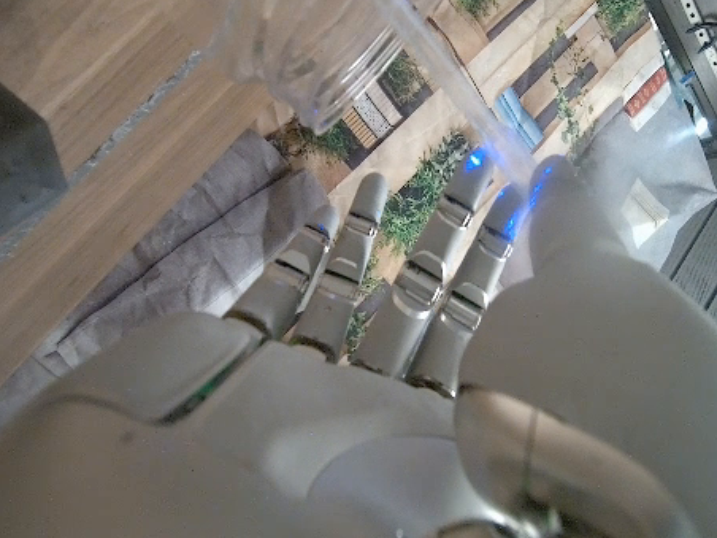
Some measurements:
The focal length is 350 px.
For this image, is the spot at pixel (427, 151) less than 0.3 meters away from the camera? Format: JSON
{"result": false}
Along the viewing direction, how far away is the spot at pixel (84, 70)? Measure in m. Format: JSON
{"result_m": 0.230}
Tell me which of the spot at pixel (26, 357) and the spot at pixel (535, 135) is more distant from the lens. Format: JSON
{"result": "spot at pixel (535, 135)"}
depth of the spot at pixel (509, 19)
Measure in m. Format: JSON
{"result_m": 0.668}
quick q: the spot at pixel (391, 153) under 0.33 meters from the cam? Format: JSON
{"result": false}
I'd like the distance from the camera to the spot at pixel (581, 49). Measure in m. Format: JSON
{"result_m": 0.713}
